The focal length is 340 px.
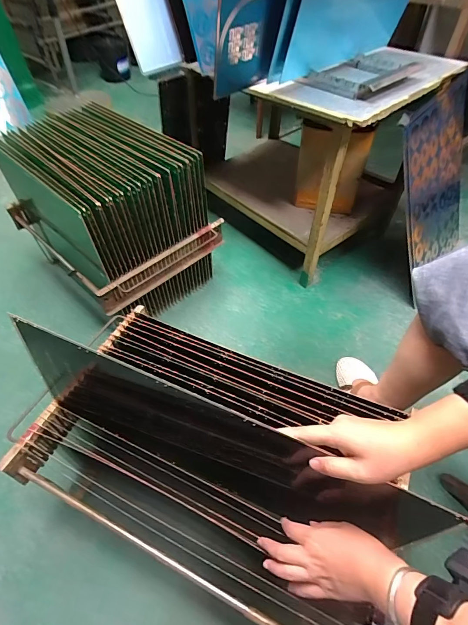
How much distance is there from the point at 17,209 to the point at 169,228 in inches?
20.55

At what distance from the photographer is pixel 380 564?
1.120 ft

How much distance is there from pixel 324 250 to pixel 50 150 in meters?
0.749

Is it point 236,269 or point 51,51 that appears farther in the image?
point 51,51

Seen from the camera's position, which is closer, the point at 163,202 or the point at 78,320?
the point at 163,202

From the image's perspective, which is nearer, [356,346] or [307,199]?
[356,346]

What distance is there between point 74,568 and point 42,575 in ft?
0.202

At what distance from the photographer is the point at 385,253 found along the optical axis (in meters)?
1.222

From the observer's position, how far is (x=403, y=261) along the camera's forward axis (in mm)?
1188

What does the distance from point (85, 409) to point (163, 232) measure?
470 mm

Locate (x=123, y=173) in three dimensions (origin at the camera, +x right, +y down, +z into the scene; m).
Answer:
(-0.243, -0.296, 0.761)

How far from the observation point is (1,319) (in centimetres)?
97.2

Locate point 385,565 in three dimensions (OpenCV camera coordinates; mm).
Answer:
(154, 259, 338)

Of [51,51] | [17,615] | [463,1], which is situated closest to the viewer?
[17,615]

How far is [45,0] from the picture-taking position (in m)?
1.573

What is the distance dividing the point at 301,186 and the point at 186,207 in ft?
1.290

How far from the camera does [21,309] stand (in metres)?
0.999

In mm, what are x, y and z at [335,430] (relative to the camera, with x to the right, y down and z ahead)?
(103, 122, 346)

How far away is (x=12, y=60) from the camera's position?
5.473ft

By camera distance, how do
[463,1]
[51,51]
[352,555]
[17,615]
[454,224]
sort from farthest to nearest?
1. [51,51]
2. [454,224]
3. [463,1]
4. [17,615]
5. [352,555]

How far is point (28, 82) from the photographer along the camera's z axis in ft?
5.880

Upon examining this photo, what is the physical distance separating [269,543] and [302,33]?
981 millimetres

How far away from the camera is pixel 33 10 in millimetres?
1798
